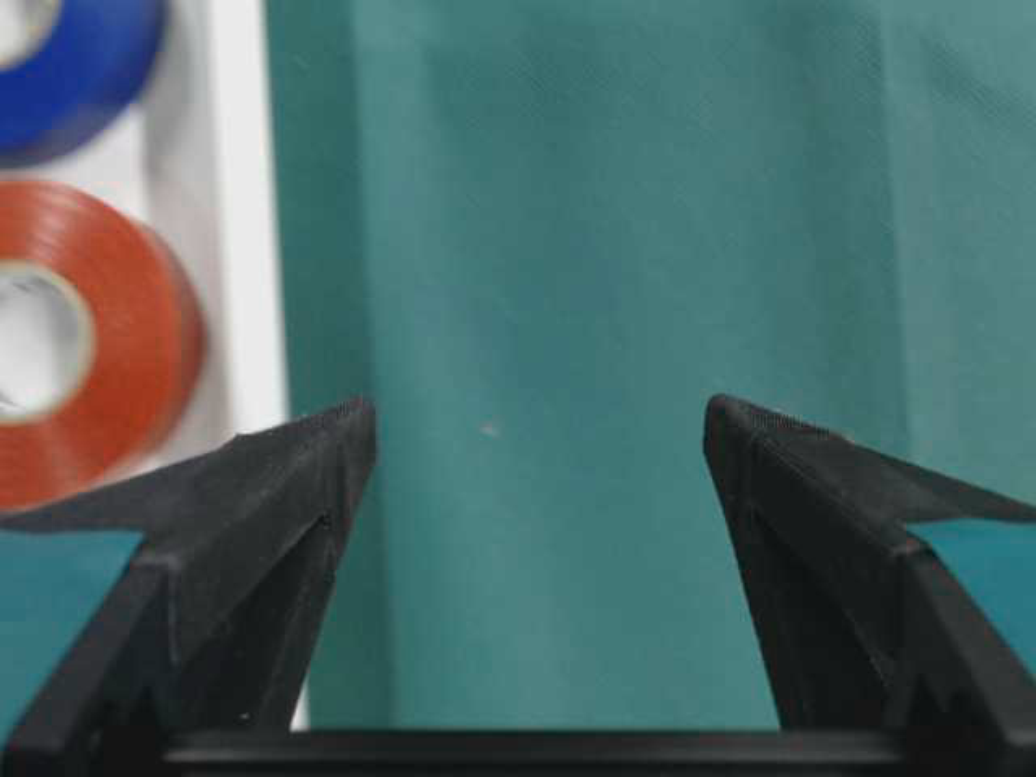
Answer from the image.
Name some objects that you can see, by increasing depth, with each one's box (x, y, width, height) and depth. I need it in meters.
red tape roll: [0, 181, 204, 329], 0.227 m
blue tape roll: [0, 0, 165, 165], 0.232 m

